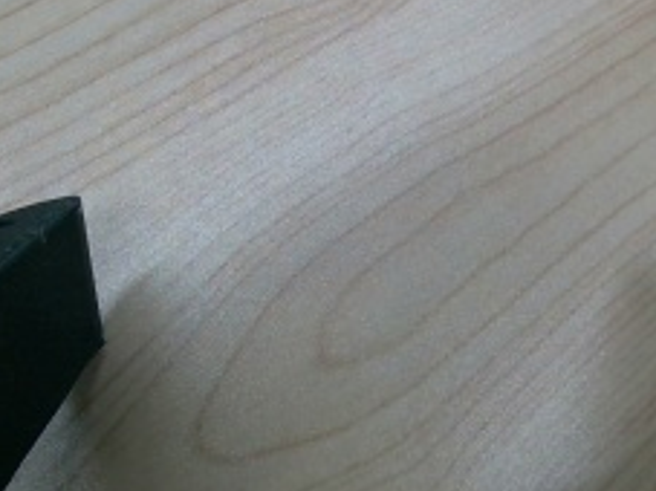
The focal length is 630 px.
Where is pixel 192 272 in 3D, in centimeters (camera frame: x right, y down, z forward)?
(-2.2, 0.4, 10.3)

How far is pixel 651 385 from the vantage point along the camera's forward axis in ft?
0.310

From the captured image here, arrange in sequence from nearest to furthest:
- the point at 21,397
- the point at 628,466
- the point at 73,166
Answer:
the point at 21,397
the point at 628,466
the point at 73,166

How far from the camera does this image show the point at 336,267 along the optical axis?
0.103 metres

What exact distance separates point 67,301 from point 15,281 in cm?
1.0

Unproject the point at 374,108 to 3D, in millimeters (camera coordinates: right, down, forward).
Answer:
(9, -25, 113)

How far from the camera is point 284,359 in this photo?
98 mm

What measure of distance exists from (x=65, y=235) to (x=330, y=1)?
72mm

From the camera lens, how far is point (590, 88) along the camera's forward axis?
0.374 ft

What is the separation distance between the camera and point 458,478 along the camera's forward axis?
9.1 cm

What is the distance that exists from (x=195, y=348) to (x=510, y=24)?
0.084m

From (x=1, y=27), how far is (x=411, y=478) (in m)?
0.112

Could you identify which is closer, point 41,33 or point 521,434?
point 521,434

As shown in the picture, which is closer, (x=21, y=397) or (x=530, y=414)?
(x=21, y=397)

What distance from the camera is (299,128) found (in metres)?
0.112

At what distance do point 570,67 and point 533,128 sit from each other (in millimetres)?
16

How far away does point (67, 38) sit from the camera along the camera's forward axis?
0.121 meters

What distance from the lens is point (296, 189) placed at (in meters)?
0.108

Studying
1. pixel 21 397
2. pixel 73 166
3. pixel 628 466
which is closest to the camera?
pixel 21 397

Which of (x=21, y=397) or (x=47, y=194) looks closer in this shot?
(x=21, y=397)

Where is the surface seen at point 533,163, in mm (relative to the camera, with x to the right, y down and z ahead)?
(36, -15, 109)

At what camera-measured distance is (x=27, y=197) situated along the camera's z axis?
109 millimetres

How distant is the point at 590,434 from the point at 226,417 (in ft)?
0.177
